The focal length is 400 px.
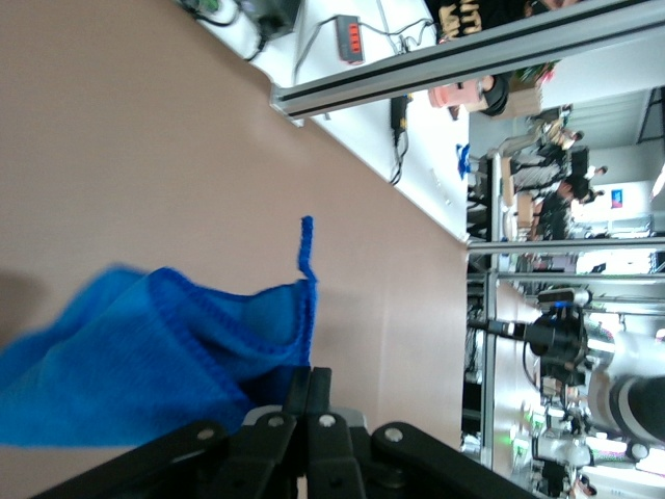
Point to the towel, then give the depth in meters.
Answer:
[157, 343], 0.156 meters

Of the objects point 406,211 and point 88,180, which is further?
point 406,211

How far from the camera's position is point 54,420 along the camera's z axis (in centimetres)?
15.8

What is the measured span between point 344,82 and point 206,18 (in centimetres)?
20.0

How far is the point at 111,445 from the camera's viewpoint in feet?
0.508

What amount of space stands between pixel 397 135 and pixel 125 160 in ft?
2.424

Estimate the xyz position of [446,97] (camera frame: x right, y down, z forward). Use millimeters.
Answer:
(369, -523, 1338)

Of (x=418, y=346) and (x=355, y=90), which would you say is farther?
(x=418, y=346)

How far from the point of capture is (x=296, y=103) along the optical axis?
63.1 centimetres

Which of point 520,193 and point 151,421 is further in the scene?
point 520,193

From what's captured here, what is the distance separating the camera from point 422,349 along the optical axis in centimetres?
117.5

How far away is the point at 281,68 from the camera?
657mm

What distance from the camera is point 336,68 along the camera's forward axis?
0.809m

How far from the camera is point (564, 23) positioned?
1.313ft

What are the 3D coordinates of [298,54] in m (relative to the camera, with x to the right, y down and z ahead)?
(-0.065, -0.349, 0.702)

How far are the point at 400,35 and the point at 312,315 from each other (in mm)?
1152

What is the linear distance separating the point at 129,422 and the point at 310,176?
1.985 feet

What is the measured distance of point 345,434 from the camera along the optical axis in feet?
0.374
